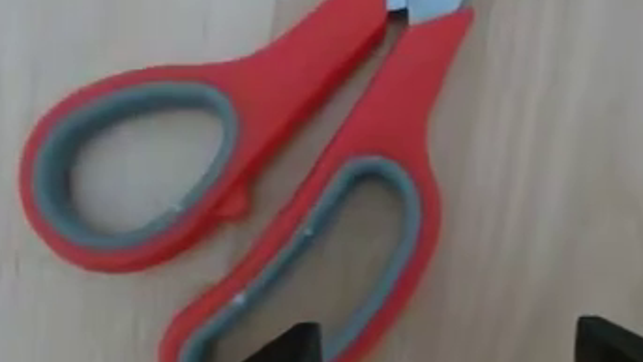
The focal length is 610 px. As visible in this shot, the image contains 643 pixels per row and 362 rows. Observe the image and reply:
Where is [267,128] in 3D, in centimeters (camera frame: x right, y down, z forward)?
(-1.1, -1.1, 12.8)

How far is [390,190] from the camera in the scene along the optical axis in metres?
0.134

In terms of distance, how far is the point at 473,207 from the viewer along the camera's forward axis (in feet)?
0.440

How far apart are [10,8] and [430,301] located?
10.9 centimetres

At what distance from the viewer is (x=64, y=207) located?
5.16 inches

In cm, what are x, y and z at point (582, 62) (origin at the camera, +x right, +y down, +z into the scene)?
(6.0, -2.7, 13.6)

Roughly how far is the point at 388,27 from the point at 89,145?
0.069 metres

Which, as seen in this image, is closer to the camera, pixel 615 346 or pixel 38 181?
pixel 615 346

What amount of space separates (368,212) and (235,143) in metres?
0.032

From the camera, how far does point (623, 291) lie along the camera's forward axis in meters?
0.132

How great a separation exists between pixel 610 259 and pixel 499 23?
0.196 ft

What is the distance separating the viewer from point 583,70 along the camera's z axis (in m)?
0.136

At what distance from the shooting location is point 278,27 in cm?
13.7

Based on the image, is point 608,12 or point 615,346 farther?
point 608,12

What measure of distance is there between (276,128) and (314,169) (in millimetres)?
11

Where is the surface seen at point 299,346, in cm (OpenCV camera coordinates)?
(-0.3, 2.5, 9.2)

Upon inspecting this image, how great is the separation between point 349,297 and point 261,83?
49mm

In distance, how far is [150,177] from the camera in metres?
0.135

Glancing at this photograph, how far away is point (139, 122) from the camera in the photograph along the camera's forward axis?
136 mm

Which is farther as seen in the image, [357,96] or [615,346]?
[357,96]

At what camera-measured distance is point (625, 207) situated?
134 millimetres
